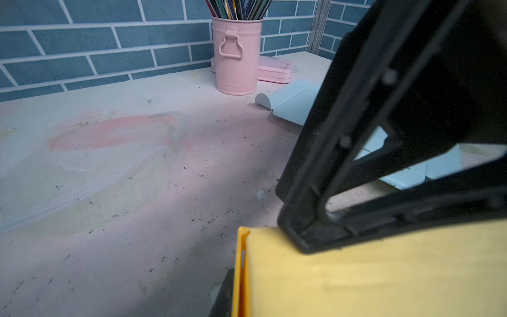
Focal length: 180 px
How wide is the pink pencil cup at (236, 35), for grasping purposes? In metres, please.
About 0.085 metres.
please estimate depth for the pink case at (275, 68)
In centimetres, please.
About 41.6 centimetres.
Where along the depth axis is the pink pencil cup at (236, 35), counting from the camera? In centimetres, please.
About 30.4 centimetres.
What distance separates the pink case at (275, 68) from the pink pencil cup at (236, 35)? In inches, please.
About 5.5 inches.
